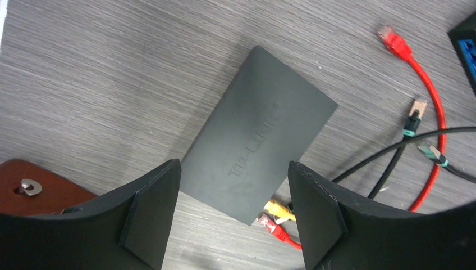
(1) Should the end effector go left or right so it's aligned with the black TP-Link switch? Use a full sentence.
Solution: To center on the black TP-Link switch, the arm must translate right.
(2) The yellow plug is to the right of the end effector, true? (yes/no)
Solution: Yes
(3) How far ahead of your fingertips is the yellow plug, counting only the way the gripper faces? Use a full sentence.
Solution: The along-axis distance from the fingertips to the yellow plug works out to 1.2 inches.
